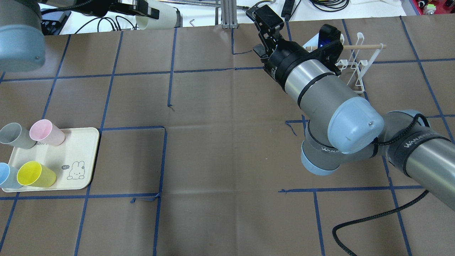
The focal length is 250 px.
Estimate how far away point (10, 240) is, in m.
0.767
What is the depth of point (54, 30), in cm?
122.1
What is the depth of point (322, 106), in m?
0.367
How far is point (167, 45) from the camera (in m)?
1.052
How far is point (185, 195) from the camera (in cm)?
79.4
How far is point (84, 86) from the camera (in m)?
0.988
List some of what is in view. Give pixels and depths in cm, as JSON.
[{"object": "aluminium frame post", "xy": [229, 8], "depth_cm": 97.4}, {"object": "pink cup", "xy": [43, 131], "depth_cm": 86.1}, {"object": "yellow cup", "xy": [34, 174], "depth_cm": 81.2}, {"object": "grey cup", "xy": [12, 134], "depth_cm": 85.5}]
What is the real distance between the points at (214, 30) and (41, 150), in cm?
80.9
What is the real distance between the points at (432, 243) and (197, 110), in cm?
82.4
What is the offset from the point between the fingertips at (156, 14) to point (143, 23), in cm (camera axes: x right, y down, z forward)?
-4.5, 0.6, 3.9
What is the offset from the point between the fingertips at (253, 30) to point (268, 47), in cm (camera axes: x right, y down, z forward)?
2.2, 5.9, -6.7
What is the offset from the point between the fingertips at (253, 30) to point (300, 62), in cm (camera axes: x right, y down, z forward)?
6.6, 10.2, -12.3
